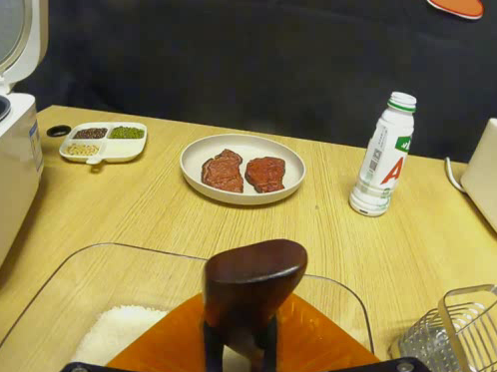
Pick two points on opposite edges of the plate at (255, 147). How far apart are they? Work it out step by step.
Actual size ≈ 20.0 cm
Opposite edges: (182, 169), (305, 169)
Apparent size = 305 - 182 = 123 px
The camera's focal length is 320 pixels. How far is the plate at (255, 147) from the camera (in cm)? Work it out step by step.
Distance from the camera = focal length * actual size / apparent size = 320 * 20.0 / 123 = 52.0 cm
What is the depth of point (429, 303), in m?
0.26
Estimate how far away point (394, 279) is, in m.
0.30
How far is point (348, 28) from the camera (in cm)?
60.2
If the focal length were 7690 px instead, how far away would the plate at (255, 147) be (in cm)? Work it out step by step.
Distance from the camera = focal length * actual size / apparent size = 7690 * 20.0 / 123 = 1250.4 cm
